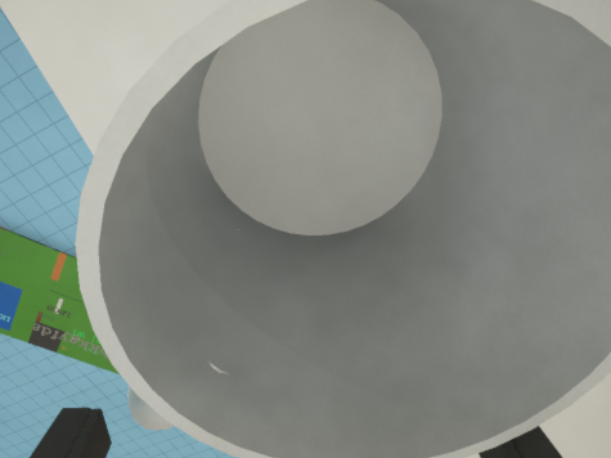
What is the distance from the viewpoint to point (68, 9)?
12.9 centimetres

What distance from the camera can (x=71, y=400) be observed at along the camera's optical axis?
0.209m

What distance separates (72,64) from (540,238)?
0.141 metres

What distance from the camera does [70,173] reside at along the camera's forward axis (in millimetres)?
154

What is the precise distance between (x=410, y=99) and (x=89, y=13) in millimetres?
103

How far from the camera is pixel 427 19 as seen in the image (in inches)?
4.30

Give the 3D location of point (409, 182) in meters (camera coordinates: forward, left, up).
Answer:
(0.158, -0.037, 0.017)

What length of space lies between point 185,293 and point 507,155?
8.2 centimetres

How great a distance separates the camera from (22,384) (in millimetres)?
202

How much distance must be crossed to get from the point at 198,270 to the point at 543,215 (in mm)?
79

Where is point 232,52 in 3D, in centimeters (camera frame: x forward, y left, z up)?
(13.4, 2.3, 5.4)

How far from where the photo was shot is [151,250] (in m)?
0.085

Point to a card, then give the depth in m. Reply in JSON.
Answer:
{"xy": [28, 295], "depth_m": 0.174}

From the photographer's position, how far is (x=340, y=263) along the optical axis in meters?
0.148

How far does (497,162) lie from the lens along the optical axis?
112mm
